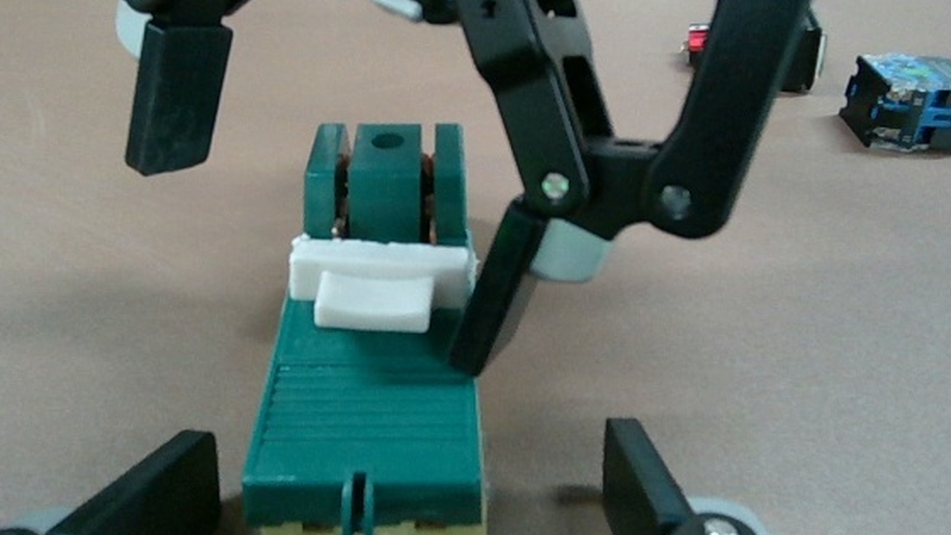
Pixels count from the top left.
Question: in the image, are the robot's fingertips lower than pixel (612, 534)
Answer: No.

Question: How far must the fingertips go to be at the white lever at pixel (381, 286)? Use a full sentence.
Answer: Right now, the white lever at pixel (381, 286) is 5.4 centimeters from the gripper tips.

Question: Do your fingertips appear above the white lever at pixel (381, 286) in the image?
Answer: No.

